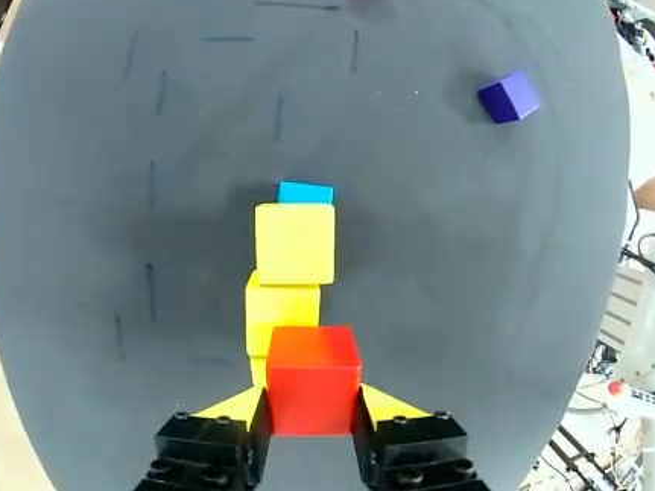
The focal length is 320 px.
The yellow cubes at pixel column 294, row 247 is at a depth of 121 mm.
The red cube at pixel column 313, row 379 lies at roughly 97 mm from the camera.
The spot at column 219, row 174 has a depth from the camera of 198 mm.
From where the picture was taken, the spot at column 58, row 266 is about 190 mm away.
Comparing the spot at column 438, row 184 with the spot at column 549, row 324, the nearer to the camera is the spot at column 438, row 184.
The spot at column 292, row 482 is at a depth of 250 mm.
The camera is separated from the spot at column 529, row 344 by 253 mm.
